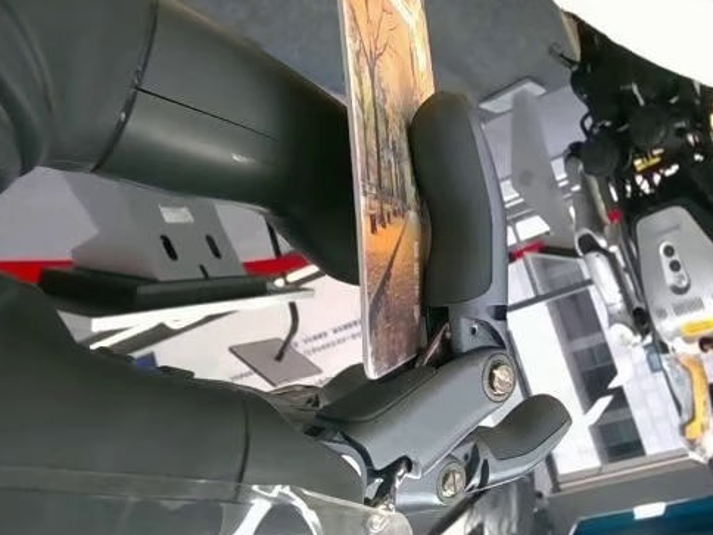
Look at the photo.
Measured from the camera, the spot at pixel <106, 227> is 1.087 meters away.
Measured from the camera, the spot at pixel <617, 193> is 1.762 meters away.
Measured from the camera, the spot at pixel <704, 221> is 1.551 meters away.
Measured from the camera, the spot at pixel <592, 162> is 1.755 meters away.
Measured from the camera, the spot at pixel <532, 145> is 3.654 meters away.
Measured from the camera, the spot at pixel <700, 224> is 1.554 meters away.
